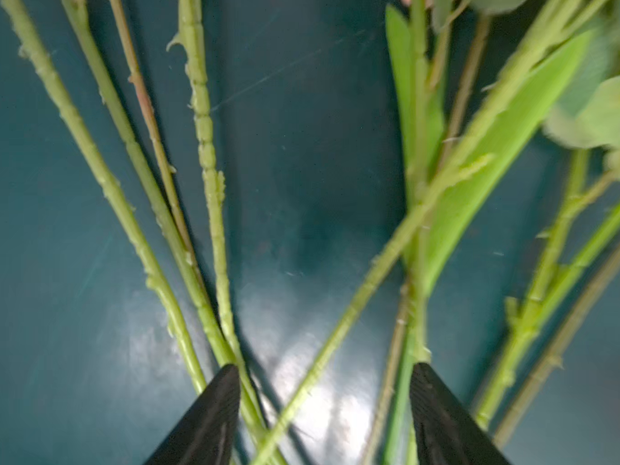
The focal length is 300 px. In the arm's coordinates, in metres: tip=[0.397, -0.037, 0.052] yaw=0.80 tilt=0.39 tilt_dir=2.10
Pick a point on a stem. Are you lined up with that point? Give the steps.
Stem: at (550, 360)
Spot straight below the gripper: (314, 326)
Offset right in the image ≈ 0.114 m
Offset up in the image ≈ -0.021 m
Image right, in the arm's axes = (cos(yaw), sin(yaw)) = (cos(0.80), sin(0.80)) = (0.697, 0.717)
Image up, in the arm's axes = (-sin(yaw), cos(yaw)) = (-0.717, 0.697)
Move = offset right * image right + offset up * image up = 0.114 * (0.697, 0.717) + (-0.021) * (-0.717, 0.697) = (0.095, 0.067) m
New position = tip + move = (0.397, -0.037) + (0.095, 0.067) = (0.492, 0.030) m
Length of the move = sqrt(0.095^2 + 0.067^2) = 0.116 m
Lined up (within 0.02 m)? 0.116 >= 0.02, so no
